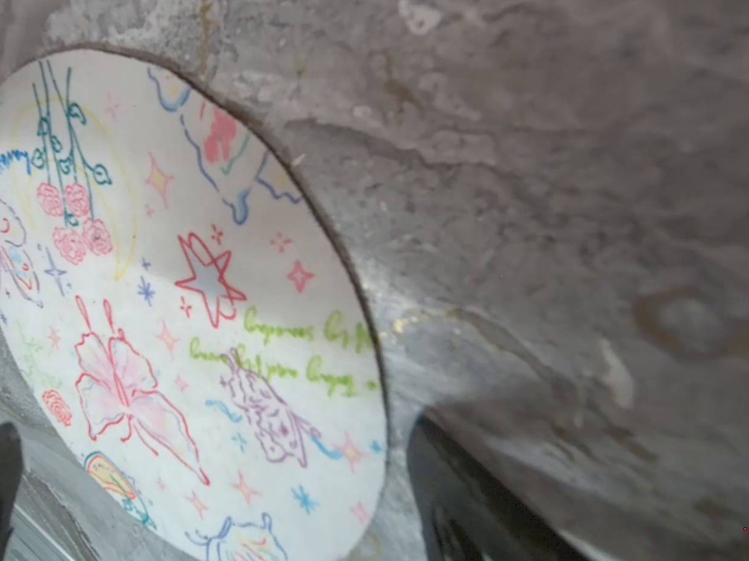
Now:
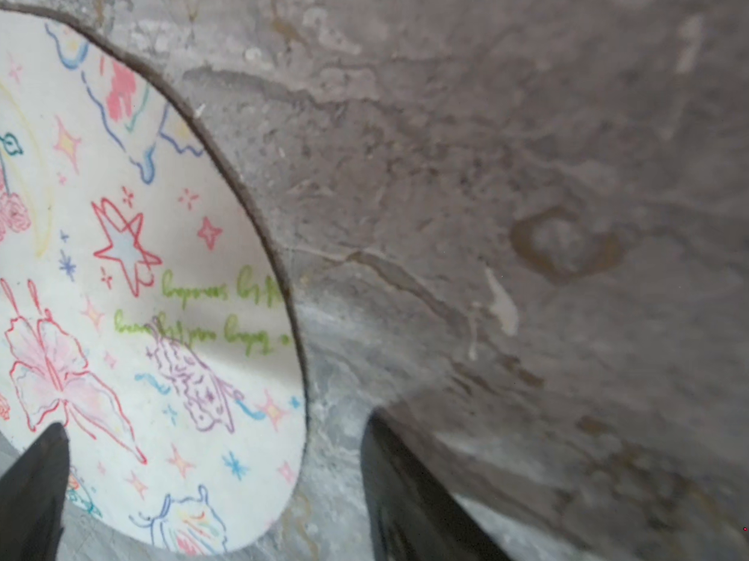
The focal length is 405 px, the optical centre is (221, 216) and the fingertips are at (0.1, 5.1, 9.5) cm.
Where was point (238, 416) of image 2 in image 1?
[313, 452]
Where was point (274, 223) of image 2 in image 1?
[368, 272]
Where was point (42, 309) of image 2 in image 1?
[115, 329]
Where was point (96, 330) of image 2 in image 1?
[170, 354]
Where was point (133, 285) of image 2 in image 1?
[214, 317]
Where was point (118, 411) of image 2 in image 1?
[184, 432]
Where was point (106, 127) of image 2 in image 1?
[201, 168]
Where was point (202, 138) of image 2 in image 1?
[300, 186]
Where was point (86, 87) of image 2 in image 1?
[184, 129]
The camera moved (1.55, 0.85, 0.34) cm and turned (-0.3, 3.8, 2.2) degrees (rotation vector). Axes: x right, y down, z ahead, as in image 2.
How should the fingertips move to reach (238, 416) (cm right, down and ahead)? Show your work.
Match in image 1: (313, 452)
Lens distortion: small
Corrected for the turn = (313, 452) rotated by (0.3, -3.8, -2.2) degrees = (294, 443)
Parallax in x = 294 - 238 = 56 px
Pixels from centre = 294 - 221 = 73 px
Depth = (focal length · move right - pixels from centre · move ahead) / parallax = (405 · 1.55 - 73 · 0.34) / 56 = (627.75 - 24.82) / 56 = 602.93 / 56 = 10.8 cm
Right of the camera ≈ 0.5 cm
Down from the camera ≈ 5.0 cm
From the fingertips = (right, down, depth) - fingertips = (0.5, 5.0, 10.8) - (0.1, 5.1, 9.5) = (0.4, -0.1, 1.3) cm
Is that point where the fingertips would close? maybe
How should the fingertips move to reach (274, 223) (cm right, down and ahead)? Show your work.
Match in image 1: (368, 272)
Lens distortion: small
Corrected for the turn = (368, 272) rotated by (0.3, -3.8, -2.2) degrees = (340, 264)
Parallax in x = 340 - 274 = 66 px
Pixels from centre = 340 - 221 = 119 px
Depth = (focal length · move right - pixels from centre · move ahead) / parallax = (405 · 1.55 - 119 · 0.34) / 66 = (627.75 - 40.46) / 66 = 587.29 / 66 = 8.9 cm
Right of the camera = (x - centre x) · depth / focal length = (274 - 221) · 8.9 / 405 = 1.2 cm
Down from the camera = (y - centre y) · depth / focal length = (223 - 216) · 8.9 / 405 = 0.2 cm
From the fingertips = (right, down, depth) - fingertips = (1.2, 0.2, 8.9) - (0.1, 5.1, 9.5) = (1.1, -4.9, -0.6) cm
Is that point where the fingertips would close? no
